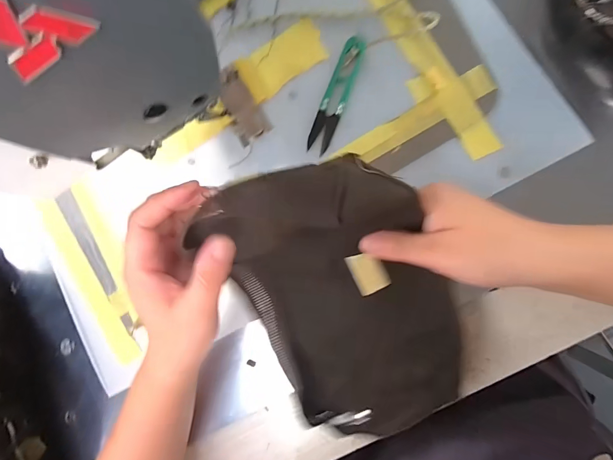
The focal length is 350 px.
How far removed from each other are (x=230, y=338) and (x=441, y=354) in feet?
0.692

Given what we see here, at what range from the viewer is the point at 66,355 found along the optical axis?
1.168 feet

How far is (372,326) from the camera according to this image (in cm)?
27.4

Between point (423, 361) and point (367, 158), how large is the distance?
0.556ft

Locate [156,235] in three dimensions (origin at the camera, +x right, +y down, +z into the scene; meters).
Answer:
(-0.092, 0.003, 0.216)

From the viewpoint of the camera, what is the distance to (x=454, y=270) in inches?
8.62

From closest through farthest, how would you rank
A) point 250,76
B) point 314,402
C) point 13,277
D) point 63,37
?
point 63,37 → point 314,402 → point 250,76 → point 13,277

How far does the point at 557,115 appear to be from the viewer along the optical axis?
0.930ft

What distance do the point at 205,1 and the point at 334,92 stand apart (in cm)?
15.5

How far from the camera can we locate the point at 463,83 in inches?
11.64

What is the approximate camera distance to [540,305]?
0.960 ft

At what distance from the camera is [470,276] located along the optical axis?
216 millimetres

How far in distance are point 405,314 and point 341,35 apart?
0.250 meters

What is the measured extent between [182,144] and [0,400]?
34.1 centimetres

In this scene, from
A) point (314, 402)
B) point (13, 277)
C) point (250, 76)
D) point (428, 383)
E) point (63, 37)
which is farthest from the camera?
point (13, 277)

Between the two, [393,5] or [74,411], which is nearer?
[393,5]

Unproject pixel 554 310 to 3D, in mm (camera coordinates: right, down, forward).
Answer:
(205, 67, 291)

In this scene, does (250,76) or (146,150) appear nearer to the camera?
(146,150)

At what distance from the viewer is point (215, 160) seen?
338 mm

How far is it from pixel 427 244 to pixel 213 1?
12.02 inches

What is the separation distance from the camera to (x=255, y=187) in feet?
0.585

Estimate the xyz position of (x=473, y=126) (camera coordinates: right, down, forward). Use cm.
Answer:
(13.8, -8.6, 29.1)
